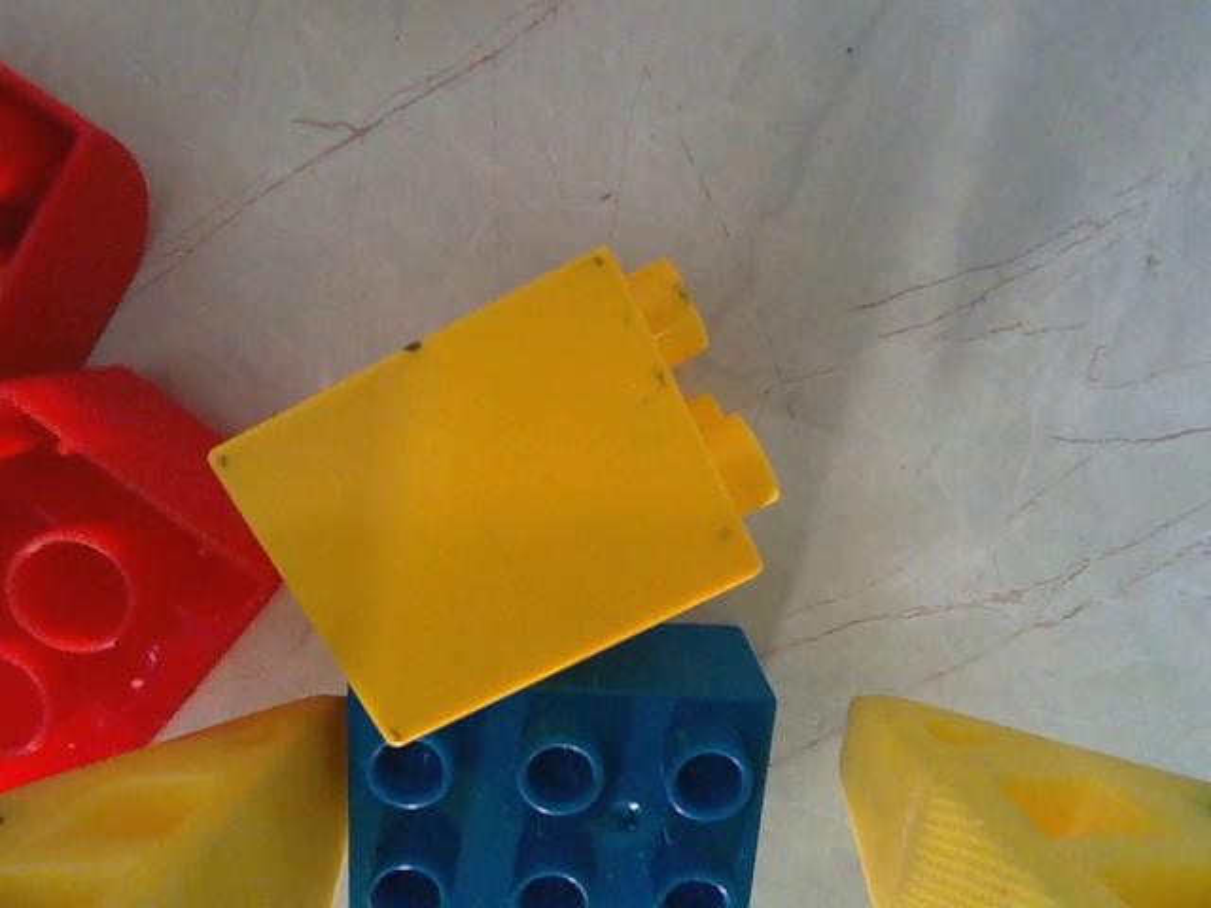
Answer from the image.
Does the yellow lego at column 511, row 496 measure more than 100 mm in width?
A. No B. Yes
A. No
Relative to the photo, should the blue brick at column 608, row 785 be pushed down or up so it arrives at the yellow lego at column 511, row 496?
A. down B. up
B. up
